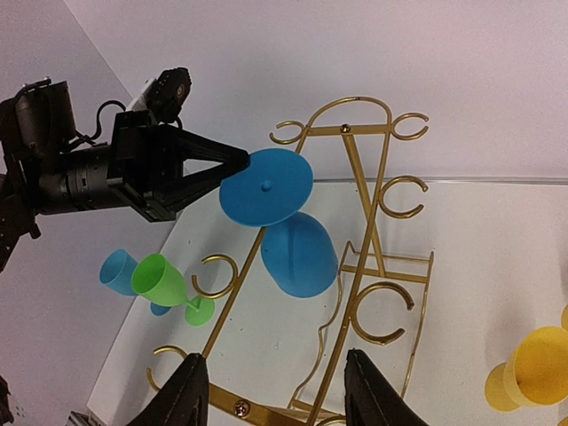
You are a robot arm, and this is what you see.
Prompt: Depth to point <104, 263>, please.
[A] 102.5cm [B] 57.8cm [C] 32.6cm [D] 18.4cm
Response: B

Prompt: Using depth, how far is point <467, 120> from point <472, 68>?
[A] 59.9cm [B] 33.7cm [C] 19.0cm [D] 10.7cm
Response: D

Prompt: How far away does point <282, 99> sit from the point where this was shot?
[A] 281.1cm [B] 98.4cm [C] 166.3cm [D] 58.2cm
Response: D

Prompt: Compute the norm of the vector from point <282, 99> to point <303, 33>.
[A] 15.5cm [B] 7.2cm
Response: A

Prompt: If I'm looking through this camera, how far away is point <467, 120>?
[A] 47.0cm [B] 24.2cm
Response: A

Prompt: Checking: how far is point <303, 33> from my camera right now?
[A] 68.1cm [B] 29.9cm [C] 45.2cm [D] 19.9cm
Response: C

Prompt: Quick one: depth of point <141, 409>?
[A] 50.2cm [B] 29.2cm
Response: A

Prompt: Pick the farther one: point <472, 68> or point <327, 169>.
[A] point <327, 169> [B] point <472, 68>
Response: A

